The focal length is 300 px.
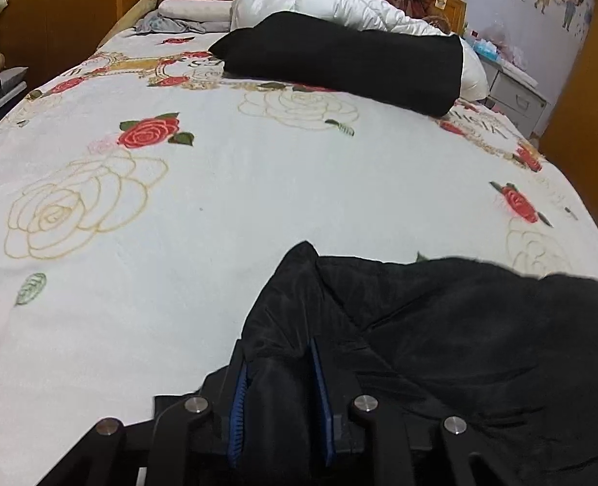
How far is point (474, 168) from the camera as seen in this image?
44.3 centimetres

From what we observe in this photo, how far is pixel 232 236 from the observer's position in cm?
23.6

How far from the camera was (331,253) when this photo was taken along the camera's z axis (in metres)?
0.24

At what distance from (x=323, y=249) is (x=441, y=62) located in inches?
23.40

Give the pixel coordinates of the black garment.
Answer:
(477, 339)

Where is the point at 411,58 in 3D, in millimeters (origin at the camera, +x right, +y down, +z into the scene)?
(246, -399, 517)

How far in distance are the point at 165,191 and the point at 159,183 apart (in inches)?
0.59

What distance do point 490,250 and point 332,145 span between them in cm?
23.6

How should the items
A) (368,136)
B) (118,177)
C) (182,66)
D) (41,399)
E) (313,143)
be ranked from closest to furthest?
(41,399)
(118,177)
(313,143)
(368,136)
(182,66)

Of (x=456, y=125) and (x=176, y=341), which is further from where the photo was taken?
(x=456, y=125)

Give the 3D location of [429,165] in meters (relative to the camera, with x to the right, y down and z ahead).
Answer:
(0.190, -0.115, 0.396)

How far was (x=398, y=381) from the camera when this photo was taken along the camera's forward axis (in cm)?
14.5

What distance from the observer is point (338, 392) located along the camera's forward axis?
0.08m

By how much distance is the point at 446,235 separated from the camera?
0.29 metres

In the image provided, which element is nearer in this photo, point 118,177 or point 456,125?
point 118,177

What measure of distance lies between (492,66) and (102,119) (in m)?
1.44

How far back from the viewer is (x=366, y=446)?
0.06 meters

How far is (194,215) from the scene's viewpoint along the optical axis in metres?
0.24

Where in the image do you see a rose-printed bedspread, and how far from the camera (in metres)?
(234,189), 0.277 metres
